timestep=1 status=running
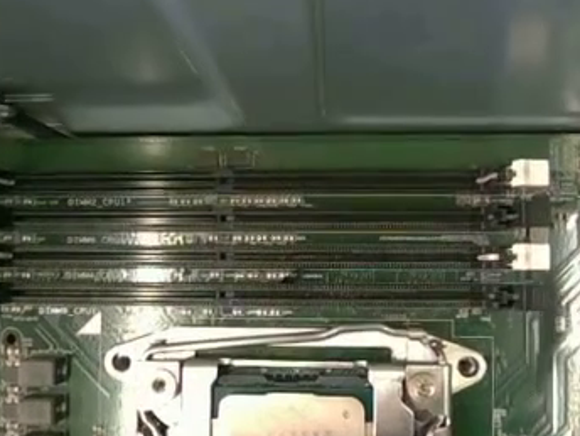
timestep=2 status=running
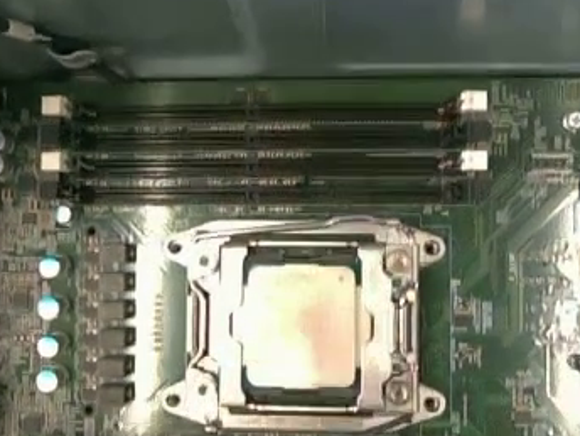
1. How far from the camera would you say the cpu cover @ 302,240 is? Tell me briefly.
Looks like 24.2 centimeters.
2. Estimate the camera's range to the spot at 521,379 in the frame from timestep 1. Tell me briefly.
Roughly 17.6 centimeters.
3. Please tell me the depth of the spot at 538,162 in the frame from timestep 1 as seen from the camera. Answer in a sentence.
I'd say 16.4 centimeters.
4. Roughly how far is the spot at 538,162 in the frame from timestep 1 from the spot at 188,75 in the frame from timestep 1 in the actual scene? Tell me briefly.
Estimated: 8.7 centimeters.
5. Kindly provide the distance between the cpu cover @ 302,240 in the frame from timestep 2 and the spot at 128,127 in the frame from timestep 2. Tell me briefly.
Close to 7.8 centimeters.
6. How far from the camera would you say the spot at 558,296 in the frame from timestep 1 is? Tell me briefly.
About 17.7 centimeters.
